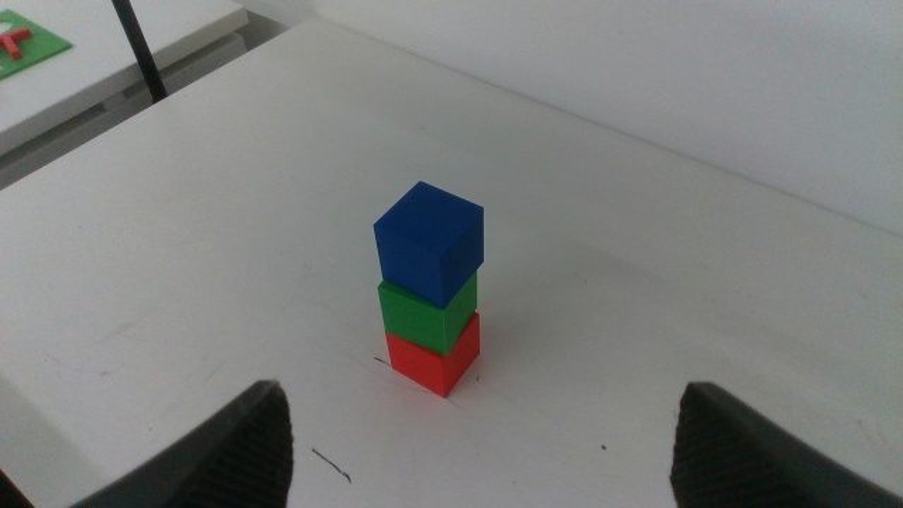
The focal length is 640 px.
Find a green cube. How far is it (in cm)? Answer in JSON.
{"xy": [426, 318], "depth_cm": 42.0}
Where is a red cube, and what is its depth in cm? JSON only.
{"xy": [433, 357], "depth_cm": 45.1}
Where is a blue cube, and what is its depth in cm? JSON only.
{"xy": [431, 244], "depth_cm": 37.5}
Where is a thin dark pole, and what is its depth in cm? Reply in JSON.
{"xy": [143, 50], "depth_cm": 75.6}
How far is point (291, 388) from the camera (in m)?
0.491
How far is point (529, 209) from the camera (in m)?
0.608
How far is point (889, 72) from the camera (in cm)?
50.6
